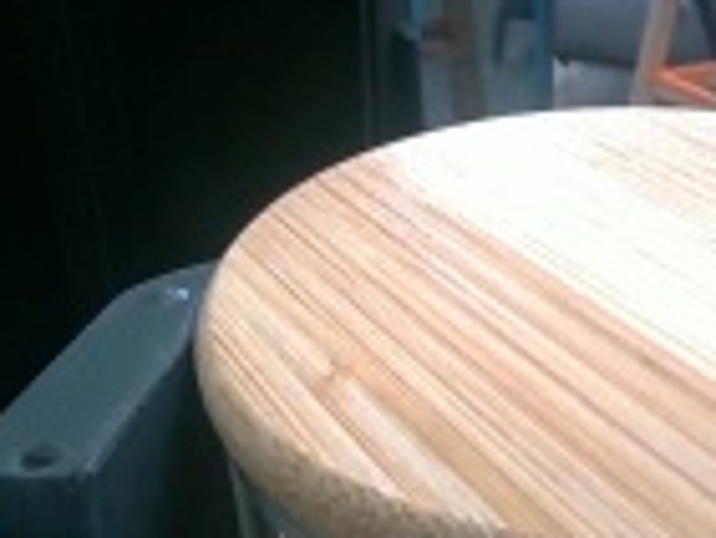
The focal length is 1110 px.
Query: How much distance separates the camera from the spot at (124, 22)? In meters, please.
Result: 1.362
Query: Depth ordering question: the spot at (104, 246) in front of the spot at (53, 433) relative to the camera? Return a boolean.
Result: False
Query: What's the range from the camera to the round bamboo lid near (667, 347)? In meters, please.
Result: 0.074
